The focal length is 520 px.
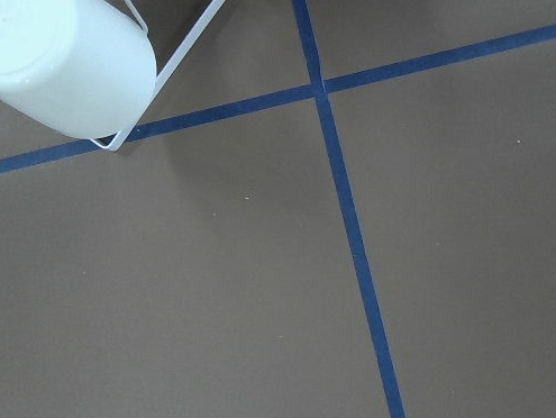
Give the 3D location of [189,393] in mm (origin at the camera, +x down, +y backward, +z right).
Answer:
(129, -370, -62)

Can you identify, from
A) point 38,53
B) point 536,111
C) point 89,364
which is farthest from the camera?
point 89,364

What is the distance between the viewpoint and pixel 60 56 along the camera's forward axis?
0.217 m

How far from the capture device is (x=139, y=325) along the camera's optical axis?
0.373 metres

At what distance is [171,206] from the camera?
372mm

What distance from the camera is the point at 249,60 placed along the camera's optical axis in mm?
369

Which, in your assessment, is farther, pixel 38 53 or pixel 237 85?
pixel 237 85

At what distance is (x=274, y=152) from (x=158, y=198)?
0.288ft

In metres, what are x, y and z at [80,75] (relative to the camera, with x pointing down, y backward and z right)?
(-0.058, -0.232, -0.086)

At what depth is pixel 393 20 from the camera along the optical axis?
1.183ft

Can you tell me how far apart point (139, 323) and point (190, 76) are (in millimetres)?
177

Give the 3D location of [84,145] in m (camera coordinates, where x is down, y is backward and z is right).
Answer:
(-0.045, -0.377, -0.137)

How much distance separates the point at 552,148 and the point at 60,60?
0.309 meters

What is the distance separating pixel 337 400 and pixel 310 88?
21.8cm

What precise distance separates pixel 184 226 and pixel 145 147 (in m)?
0.062

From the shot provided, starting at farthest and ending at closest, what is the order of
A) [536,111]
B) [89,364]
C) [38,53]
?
[89,364]
[536,111]
[38,53]

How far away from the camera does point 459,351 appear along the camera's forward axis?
0.355 metres

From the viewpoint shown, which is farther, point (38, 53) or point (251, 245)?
point (251, 245)

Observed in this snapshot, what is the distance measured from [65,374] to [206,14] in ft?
0.889

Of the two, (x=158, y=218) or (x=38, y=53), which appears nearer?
(x=38, y=53)

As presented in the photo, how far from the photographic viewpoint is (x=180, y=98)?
37.2cm

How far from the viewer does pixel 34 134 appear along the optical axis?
0.380m

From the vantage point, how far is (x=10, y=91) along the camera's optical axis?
0.716 feet
